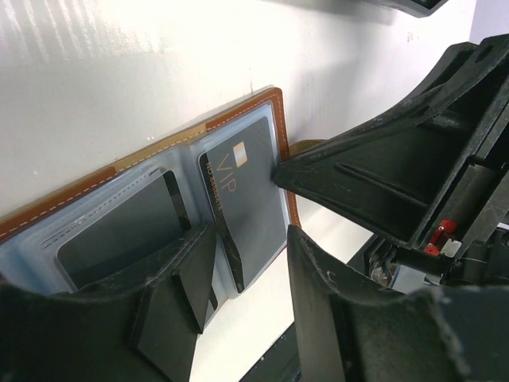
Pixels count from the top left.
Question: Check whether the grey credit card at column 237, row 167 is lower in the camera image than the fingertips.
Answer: no

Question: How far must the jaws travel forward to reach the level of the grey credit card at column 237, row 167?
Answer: roughly 29 millimetres

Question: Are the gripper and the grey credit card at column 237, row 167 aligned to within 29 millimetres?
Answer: yes

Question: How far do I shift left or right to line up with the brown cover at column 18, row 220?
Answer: left: 70 millimetres

